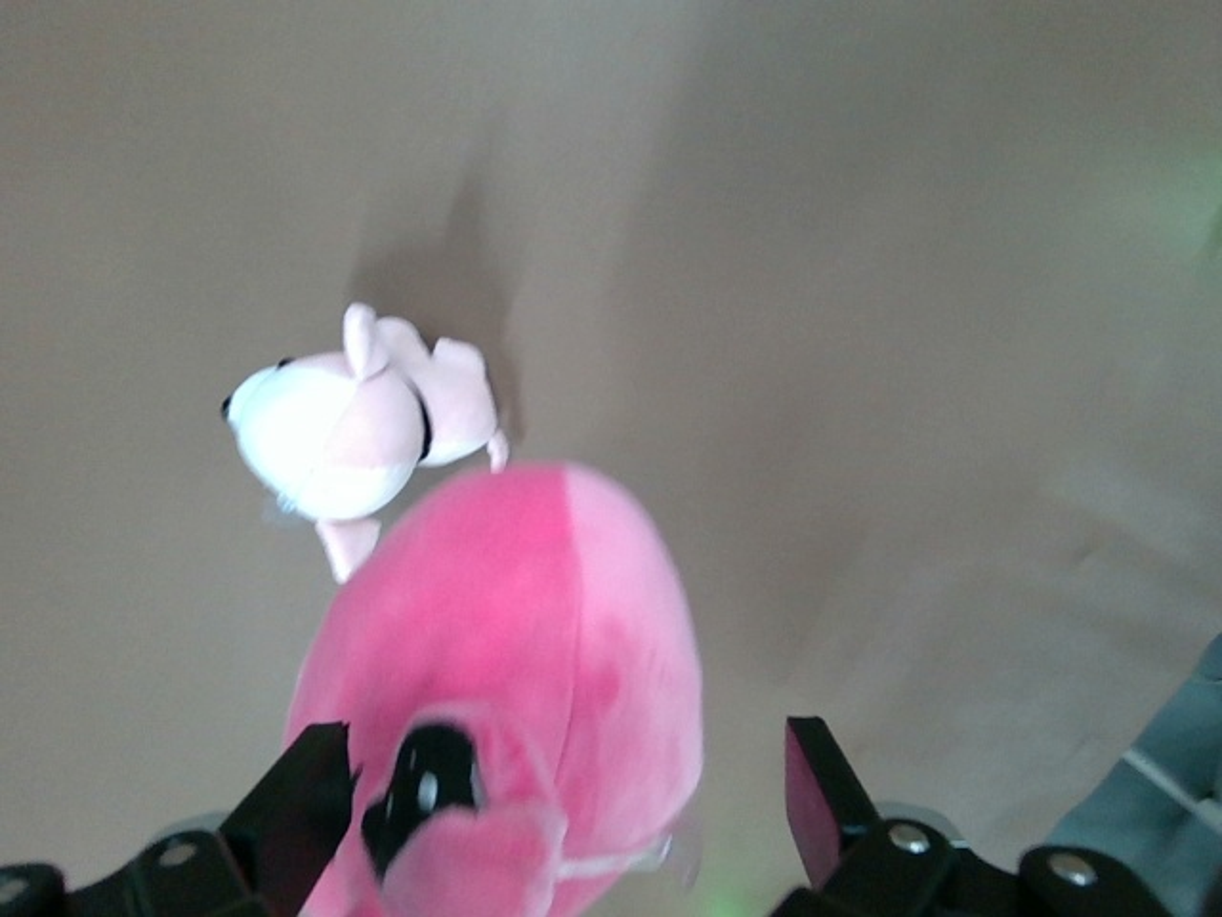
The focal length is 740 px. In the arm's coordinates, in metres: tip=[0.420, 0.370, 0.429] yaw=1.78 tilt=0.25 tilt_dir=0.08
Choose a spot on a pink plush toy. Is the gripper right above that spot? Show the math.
Pink plush toy: pixel (506, 660)
Spot straight below the gripper: (577, 639)
Gap right in the picture ≈ -0.017 m
Gap up in the picture ≈ 0.000 m
Picture right, in the arm's axes = (cos(yaw), sin(yaw)) = (cos(1.78), sin(1.78)) = (-0.208, 0.978)
Picture up, in the arm's axes = (-sin(yaw), cos(yaw)) = (-0.978, -0.208)
Move = gap right · picture right + gap up · picture up = -0.017 · (-0.208, 0.978) + 0.000 · (-0.978, -0.208) = (0.004, -0.017) m
New position = tip + move = (0.420, 0.370) + (0.004, -0.017) = (0.424, 0.353) m
Distance to move = √(0.004² + (-0.017)²) = 0.017 m
Lined up (within 0.02 m)? 0.017 < 0.02, so yes
